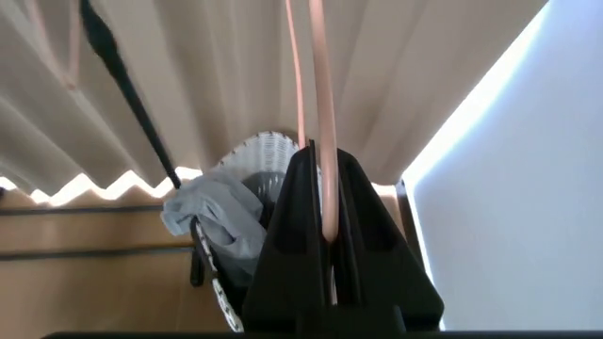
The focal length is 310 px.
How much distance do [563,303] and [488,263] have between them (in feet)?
0.618

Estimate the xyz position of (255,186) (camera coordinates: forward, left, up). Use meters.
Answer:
(0.917, 0.129, -0.049)

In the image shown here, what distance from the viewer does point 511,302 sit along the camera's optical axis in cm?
70.1

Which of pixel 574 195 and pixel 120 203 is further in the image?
pixel 120 203

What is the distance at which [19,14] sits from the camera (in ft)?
1.872

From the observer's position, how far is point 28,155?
0.883 meters

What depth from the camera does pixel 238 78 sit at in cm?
77.2

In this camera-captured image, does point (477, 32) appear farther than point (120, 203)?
No

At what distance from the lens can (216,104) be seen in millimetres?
846

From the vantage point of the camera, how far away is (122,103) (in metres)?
0.803

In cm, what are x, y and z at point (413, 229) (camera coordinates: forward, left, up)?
(111.6, -41.6, -21.5)

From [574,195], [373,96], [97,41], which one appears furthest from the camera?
[373,96]

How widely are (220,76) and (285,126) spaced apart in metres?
0.276

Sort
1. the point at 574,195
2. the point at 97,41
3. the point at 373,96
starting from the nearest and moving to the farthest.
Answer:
the point at 97,41
the point at 574,195
the point at 373,96

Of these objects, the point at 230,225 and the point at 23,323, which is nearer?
the point at 230,225

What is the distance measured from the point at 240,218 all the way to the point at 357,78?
47.5cm

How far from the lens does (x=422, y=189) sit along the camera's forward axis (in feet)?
3.446

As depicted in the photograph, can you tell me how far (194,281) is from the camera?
965 mm

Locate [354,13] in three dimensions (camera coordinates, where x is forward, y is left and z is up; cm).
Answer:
(64.6, -11.8, 33.2)

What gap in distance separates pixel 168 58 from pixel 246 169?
337 mm

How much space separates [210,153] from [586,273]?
39.39 inches

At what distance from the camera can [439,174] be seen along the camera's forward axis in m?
0.948

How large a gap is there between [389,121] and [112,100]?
77.8cm
